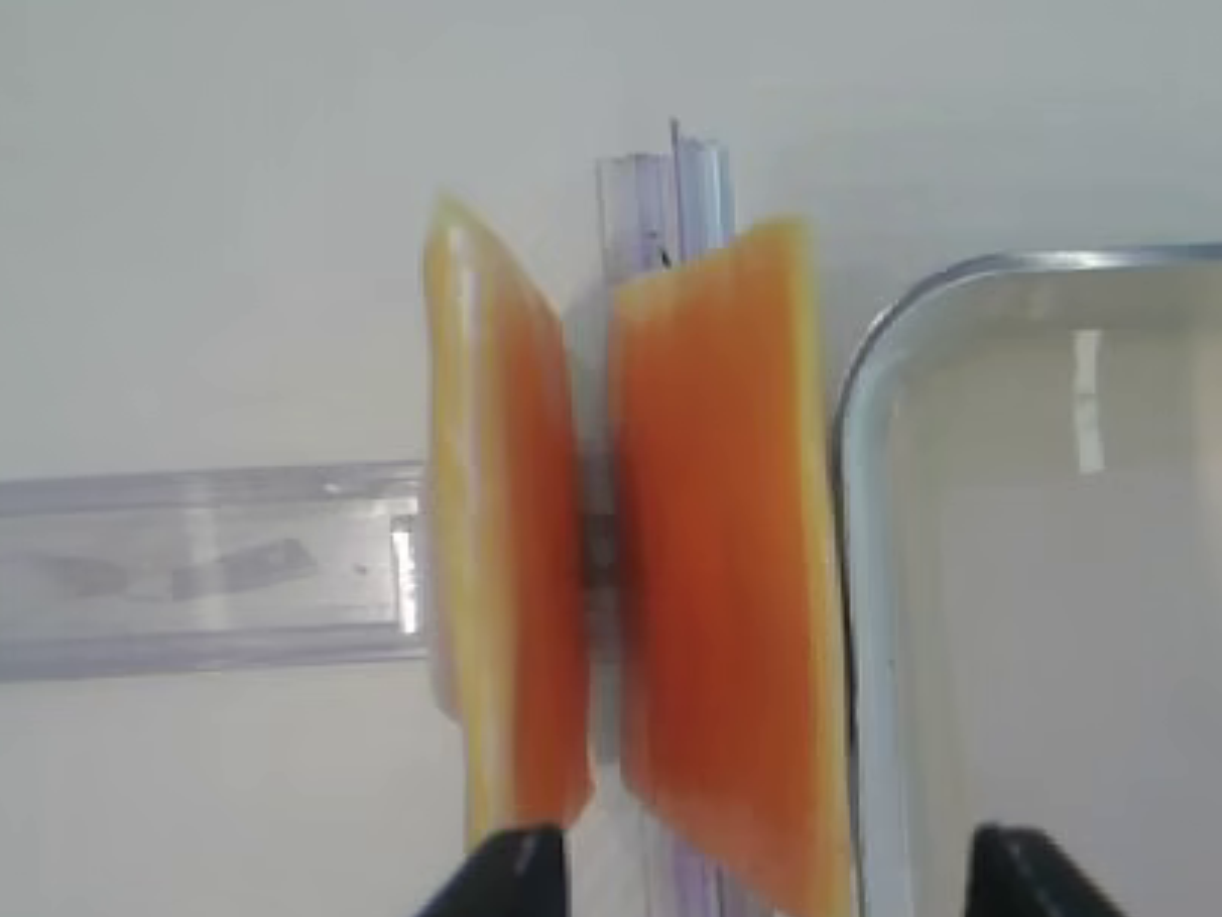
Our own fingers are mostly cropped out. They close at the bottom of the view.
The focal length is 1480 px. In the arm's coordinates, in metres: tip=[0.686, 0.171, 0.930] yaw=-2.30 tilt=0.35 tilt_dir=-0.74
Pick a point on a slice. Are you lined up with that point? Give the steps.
Slice: pixel (730, 594)
Going straight down, the gripper lands at: (759, 757)
Gap right in the picture ≈ -0.003 m
Gap up in the picture ≈ 0.020 m
Picture right, in the arm's axes = (cos(yaw), sin(yaw)) = (cos(-2.30), sin(-2.30)) = (-0.666, -0.746)
Picture up, in the arm's axes = (-sin(yaw), cos(yaw)) = (0.746, -0.666)
Move = gap right × picture right + gap up × picture up = -0.003 × (-0.666, -0.746) + 0.020 × (0.746, -0.666) = (0.017, -0.011) m
Goal = tip + move = (0.686, 0.171) + (0.017, -0.011) = (0.703, 0.160) m
Distance to move = √(0.017² + (-0.011)²) = 0.02025 m
Lined up (within 0.02 m)? 0.02025 ≥ 0.02, so no
